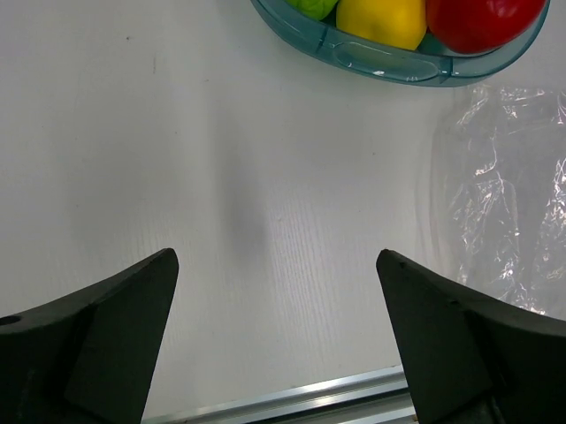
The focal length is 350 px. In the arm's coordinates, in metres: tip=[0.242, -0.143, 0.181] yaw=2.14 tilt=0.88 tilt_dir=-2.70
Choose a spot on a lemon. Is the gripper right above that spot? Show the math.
Lemon: pixel (392, 22)
Spot straight below the gripper: (252, 237)
Error right in the image: about 0.104 m
Error up in the image: about 0.176 m
Image right, in the arm's axes = (cos(yaw), sin(yaw)) = (cos(2.14), sin(2.14)) = (-0.539, 0.842)
Image up, in the arm's axes = (-sin(yaw), cos(yaw)) = (-0.842, -0.539)
Move = error right * image right + error up * image up = 0.104 * (-0.539, 0.842) + 0.176 * (-0.842, -0.539) = (-0.204, -0.007) m
New position = tip + move = (0.242, -0.143) + (-0.204, -0.007) = (0.038, -0.150) m
Length of the move = sqrt((-0.204)^2 + (-0.007)^2) = 0.204 m
Lined up (within 0.02 m)? 0.204 >= 0.02, so no
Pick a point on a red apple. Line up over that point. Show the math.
Red apple: pixel (472, 26)
Spot straight below the gripper: (252, 237)
Error right in the image: about 0.149 m
Error up in the image: about 0.159 m
Image right, in the arm's axes = (cos(yaw), sin(yaw)) = (cos(2.14), sin(2.14)) = (-0.539, 0.842)
Image up, in the arm's axes = (-sin(yaw), cos(yaw)) = (-0.842, -0.539)
Move = error right * image right + error up * image up = 0.149 * (-0.539, 0.842) + 0.159 * (-0.842, -0.539) = (-0.214, 0.040) m
New position = tip + move = (0.242, -0.143) + (-0.214, 0.040) = (0.028, -0.103) m
Length of the move = sqrt((-0.214)^2 + 0.040^2) = 0.218 m
Lined up to begin with (within 0.02 m)? 0.218 >= 0.02, so no
